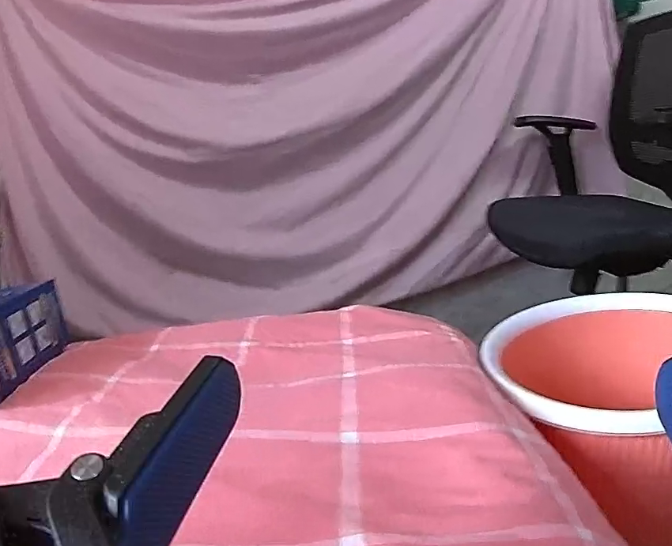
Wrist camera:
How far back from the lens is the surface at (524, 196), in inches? 48.4 in.
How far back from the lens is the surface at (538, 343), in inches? 19.5 in.
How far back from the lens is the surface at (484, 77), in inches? 46.0 in.
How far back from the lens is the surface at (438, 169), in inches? 47.8 in.
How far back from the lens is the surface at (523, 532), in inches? 7.1 in.
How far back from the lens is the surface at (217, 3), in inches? 43.5 in.
